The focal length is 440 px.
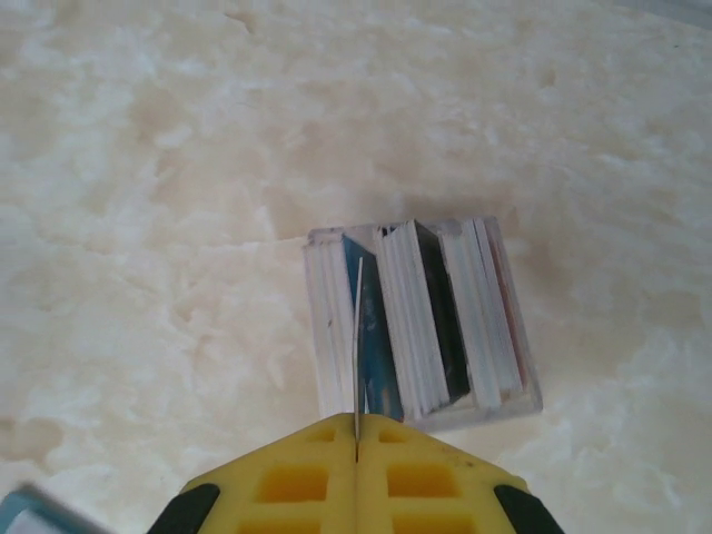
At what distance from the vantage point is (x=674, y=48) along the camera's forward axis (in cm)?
31.7

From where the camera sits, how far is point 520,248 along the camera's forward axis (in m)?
0.278

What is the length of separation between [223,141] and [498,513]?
290mm

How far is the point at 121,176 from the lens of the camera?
0.951ft

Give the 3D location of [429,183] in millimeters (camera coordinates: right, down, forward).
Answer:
(49, -59, 290)

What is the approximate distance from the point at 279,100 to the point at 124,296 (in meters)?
0.166

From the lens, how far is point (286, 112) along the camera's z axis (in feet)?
0.991

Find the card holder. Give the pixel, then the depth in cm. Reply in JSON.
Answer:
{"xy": [35, 514], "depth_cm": 23.2}

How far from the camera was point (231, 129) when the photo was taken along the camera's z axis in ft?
0.981

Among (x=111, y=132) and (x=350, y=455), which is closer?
(x=350, y=455)

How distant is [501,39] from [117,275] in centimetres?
31.3

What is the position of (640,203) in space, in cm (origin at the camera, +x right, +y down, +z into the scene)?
(18.8, -4.5, 28.7)

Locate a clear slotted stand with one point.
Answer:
(525, 392)

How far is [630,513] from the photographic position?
23.9 centimetres

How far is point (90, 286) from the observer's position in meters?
0.271

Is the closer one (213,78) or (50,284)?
(50,284)

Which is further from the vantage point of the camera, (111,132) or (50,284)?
(111,132)

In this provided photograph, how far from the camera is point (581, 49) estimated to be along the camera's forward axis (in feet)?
1.039

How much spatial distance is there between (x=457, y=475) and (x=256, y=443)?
20.6cm

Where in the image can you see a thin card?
[357, 345]
